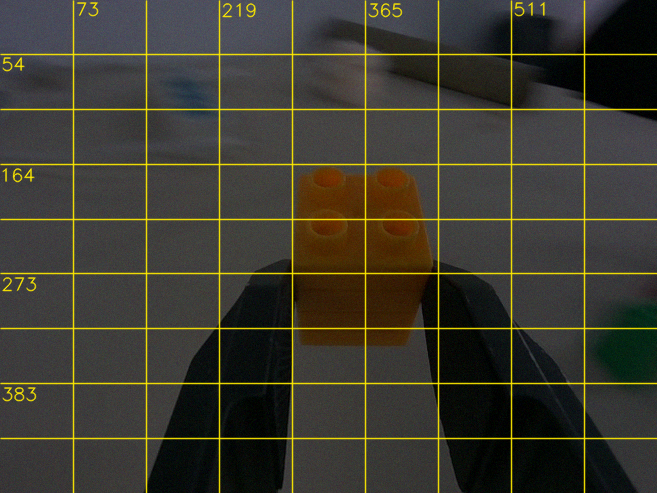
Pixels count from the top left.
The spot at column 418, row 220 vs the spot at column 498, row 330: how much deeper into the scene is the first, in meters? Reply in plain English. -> Subtracting the depth of the spot at column 498, row 330 from that of the spot at column 418, row 220 gives 0.032 metres.
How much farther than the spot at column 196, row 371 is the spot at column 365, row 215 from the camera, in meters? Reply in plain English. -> Subtracting the depth of the spot at column 196, row 371 from that of the spot at column 365, row 215 gives 0.035 metres.
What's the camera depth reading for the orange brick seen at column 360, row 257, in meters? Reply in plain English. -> The range from the camera to the orange brick seen at column 360, row 257 is 0.089 metres.
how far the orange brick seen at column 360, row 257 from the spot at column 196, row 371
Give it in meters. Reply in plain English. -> The estimated distance from the spot at column 196, row 371 to the orange brick seen at column 360, row 257 is 0.042 metres.
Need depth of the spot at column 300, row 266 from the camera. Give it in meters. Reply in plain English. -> Seen from the camera, the spot at column 300, row 266 lies at a depth of 0.091 metres.
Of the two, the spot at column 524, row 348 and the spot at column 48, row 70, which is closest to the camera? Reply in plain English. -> Of the spot at column 524, row 348 and the spot at column 48, row 70, the one in front from the camera's view is the spot at column 524, row 348.
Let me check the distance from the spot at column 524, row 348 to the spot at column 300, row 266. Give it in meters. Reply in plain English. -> The segment joining the spot at column 524, row 348 and the spot at column 300, row 266 has a length of 0.048 metres.
